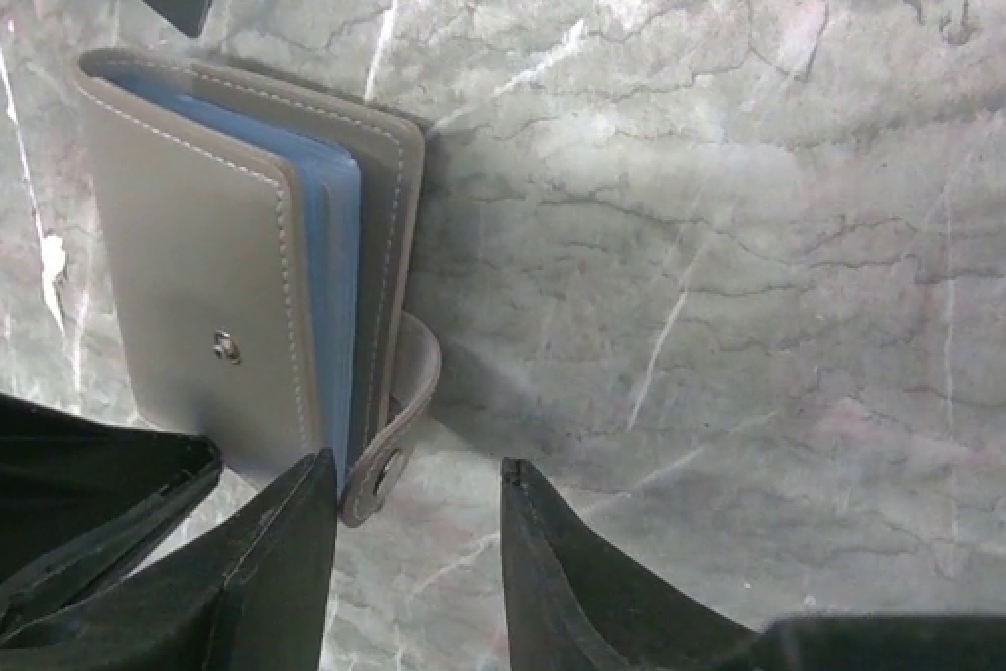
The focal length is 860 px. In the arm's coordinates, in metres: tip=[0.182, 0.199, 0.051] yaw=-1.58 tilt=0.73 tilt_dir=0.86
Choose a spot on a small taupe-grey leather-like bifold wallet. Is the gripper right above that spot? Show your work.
Small taupe-grey leather-like bifold wallet: pixel (252, 171)
Where the gripper would land: (534, 381)
Offset right in the picture ≈ -0.041 m
Offset up in the picture ≈ 0.045 m
Picture right, in the arm's axes = (cos(yaw), sin(yaw)) = (cos(-1.58), sin(-1.58)) = (-0.009, -1.000)
Picture up, in the arm's axes = (-sin(yaw), cos(yaw)) = (1.000, -0.009)
Move = offset right × picture right + offset up × picture up = -0.041 × (-0.009, -1.000) + 0.045 × (1.000, -0.009) = (0.045, 0.041) m
Target = tip + move = (0.182, 0.199) + (0.045, 0.041) = (0.227, 0.240) m
Distance to move = √(0.045² + 0.041²) = 0.061 m
Lined up (within 0.02 m)? 0.061 ≥ 0.02, so no
